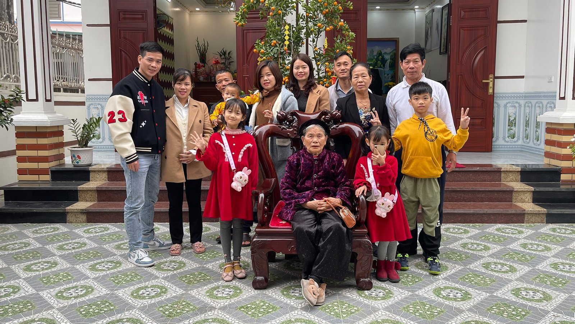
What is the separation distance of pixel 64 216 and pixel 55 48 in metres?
4.60

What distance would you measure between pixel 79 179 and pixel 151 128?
2.20 metres

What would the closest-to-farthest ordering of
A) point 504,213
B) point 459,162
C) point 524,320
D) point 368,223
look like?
1. point 524,320
2. point 368,223
3. point 504,213
4. point 459,162

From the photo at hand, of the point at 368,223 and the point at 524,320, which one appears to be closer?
the point at 524,320

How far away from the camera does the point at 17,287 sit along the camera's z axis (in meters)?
2.85

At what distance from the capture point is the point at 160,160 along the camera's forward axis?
344cm

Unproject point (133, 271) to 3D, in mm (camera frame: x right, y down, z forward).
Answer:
(-1090, 777, 3111)

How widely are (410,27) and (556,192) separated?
7139 millimetres

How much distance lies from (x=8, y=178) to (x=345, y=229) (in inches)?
201

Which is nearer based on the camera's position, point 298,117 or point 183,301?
point 183,301

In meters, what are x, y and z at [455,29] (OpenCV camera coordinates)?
(2.42, -1.91, 6.32)

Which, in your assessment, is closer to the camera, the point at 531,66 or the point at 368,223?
the point at 368,223

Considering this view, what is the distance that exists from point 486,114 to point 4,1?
7504mm

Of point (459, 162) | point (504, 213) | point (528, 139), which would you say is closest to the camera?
point (504, 213)

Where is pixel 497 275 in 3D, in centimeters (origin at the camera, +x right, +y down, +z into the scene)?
(143, 77, 298)

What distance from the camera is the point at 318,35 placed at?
14.3ft

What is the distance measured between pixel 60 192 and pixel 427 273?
377cm

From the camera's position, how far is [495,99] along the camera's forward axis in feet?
21.1

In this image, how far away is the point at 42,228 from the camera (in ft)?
13.8

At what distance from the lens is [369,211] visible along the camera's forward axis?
2914mm

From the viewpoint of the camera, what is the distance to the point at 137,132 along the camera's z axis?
3189 millimetres

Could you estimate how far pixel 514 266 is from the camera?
10.3 feet

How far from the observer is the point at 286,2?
429 cm
